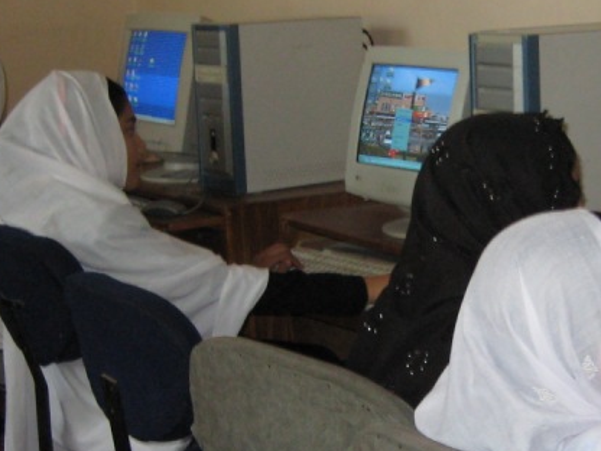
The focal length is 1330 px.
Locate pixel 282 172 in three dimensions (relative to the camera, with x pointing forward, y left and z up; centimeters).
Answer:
(366, 5, 14)

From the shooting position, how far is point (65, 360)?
104 inches

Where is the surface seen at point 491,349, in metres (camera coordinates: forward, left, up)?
(1.36, -0.20, -0.13)

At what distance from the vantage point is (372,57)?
3.31m

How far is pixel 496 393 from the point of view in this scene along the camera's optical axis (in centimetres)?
135

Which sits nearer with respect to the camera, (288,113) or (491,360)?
(491,360)

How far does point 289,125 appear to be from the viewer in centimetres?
366

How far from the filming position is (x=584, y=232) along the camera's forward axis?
53.4 inches

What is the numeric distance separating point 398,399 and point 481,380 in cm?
21

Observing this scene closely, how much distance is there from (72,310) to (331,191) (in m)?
1.45

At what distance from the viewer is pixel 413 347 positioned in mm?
1879

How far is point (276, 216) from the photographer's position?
3.53 meters

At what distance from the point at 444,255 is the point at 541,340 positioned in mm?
653

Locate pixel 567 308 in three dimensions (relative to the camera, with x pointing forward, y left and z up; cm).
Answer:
(131, -27, -8)

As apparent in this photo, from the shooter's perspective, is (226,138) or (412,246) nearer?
(412,246)

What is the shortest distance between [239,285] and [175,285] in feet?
0.42

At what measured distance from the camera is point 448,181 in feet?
6.80

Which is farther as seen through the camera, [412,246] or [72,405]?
[72,405]

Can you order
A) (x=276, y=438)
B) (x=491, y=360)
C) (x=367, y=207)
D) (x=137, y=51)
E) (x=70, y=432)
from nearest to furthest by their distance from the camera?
(x=491, y=360) → (x=276, y=438) → (x=70, y=432) → (x=367, y=207) → (x=137, y=51)

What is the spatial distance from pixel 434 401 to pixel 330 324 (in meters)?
1.57

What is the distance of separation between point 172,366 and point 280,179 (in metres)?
1.52

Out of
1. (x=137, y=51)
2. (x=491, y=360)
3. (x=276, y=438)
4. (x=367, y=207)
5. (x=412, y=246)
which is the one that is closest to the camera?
(x=491, y=360)

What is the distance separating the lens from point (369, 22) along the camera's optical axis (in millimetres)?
3908
